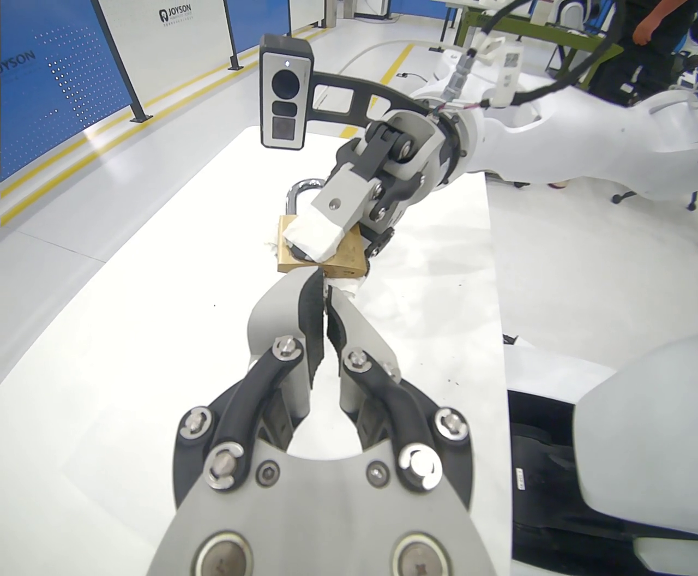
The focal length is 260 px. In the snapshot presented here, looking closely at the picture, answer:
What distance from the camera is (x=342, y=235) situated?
0.409ft

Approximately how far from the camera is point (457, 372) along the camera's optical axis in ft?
1.033

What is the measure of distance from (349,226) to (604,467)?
39.1 centimetres

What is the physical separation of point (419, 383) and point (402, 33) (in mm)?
5567

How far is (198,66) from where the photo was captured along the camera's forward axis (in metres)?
2.369

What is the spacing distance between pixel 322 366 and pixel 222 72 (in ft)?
11.612

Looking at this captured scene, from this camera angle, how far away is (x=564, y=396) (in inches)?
21.19

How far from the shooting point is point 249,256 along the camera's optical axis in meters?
0.410

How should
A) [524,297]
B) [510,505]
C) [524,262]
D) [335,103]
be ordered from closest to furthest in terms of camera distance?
[510,505], [524,297], [524,262], [335,103]

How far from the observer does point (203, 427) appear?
0.070 m

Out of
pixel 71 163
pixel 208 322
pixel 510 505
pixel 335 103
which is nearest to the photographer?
pixel 510 505

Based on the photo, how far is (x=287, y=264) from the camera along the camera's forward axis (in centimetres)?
12.5

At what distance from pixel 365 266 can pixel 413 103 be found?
0.140 m

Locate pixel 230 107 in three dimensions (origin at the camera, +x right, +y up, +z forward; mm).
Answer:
(-863, 1603, 2208)

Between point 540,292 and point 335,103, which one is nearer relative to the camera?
point 540,292

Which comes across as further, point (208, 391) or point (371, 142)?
point (208, 391)

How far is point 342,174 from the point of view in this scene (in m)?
0.126

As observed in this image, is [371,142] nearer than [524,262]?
Yes

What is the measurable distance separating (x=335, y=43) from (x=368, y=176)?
4.782 meters

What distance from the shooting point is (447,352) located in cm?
32.9

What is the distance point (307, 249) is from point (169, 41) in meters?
3.123

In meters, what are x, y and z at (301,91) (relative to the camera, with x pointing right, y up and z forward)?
(-0.019, 0.135, 0.171)

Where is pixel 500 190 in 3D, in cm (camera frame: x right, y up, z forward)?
(110.2, 65.4, 163.9)
